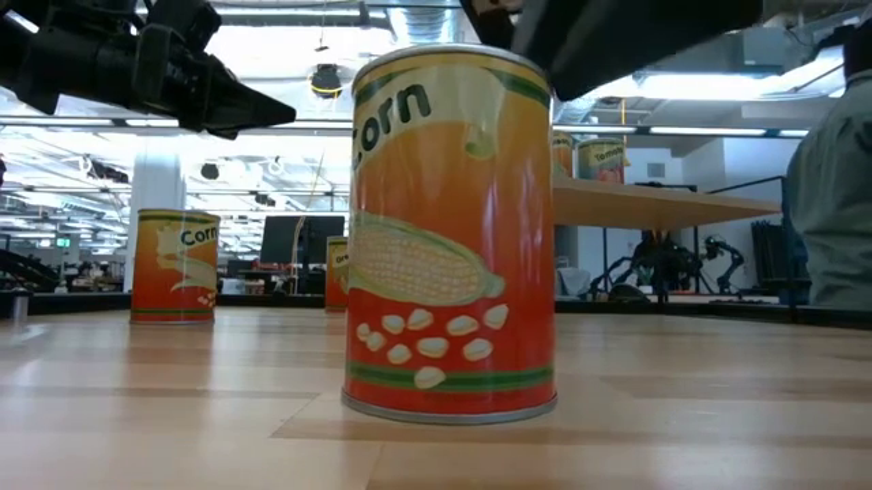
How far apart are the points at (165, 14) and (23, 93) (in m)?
0.130
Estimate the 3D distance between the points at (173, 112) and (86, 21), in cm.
14.5
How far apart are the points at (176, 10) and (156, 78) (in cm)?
10.0
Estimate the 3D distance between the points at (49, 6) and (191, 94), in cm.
15.3
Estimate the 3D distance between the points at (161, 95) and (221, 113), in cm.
7.4
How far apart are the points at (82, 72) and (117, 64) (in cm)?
2.9
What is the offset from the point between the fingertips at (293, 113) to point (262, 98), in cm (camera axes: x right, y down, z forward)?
-2.3, -0.9, -1.6
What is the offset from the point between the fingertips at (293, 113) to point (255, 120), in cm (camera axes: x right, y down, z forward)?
-2.9, 1.1, -1.6
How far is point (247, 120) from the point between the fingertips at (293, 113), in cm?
4.2
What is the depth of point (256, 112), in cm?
40.1
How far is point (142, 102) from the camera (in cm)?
31.7
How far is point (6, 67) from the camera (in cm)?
37.4
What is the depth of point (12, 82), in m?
0.366
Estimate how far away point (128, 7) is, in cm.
39.4
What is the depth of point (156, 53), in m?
0.311
